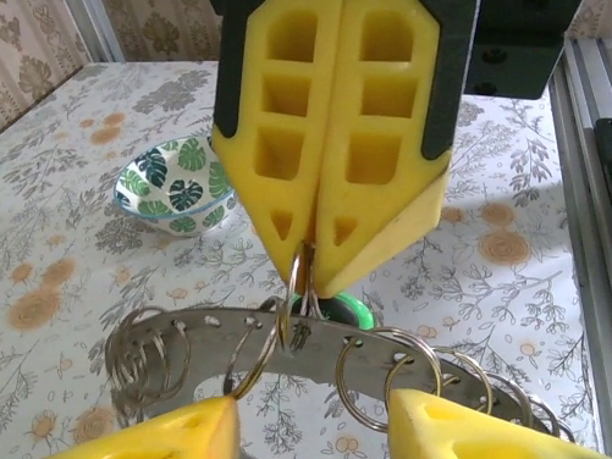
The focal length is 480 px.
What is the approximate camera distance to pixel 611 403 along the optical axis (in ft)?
0.941

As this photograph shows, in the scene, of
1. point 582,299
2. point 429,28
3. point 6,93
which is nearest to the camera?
point 429,28

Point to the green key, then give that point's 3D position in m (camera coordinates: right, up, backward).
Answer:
[340, 310], at (0.008, -0.020, -0.117)

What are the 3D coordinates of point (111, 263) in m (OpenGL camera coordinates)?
(-0.179, -0.031, -0.436)

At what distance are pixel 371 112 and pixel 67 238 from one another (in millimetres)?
449

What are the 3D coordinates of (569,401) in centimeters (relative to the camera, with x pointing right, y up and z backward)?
(16.3, -10.6, -29.0)

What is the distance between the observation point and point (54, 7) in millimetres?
750

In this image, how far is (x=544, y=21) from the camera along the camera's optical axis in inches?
4.85

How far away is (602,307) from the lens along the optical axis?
0.339m

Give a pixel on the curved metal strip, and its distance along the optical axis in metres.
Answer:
(447, 370), 0.109 metres

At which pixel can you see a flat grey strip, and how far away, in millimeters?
(215, 333), 113 millimeters

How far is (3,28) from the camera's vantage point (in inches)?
26.34

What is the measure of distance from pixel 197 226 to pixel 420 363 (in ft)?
1.081

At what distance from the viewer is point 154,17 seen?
0.787 meters

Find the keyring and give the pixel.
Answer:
[296,297]

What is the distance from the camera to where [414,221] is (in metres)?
0.101

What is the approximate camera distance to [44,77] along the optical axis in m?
0.742

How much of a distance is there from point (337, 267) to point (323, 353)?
2.4 cm

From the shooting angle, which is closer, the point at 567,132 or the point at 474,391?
the point at 474,391

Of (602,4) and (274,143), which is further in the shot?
(602,4)

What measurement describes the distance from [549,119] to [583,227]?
6.65 inches
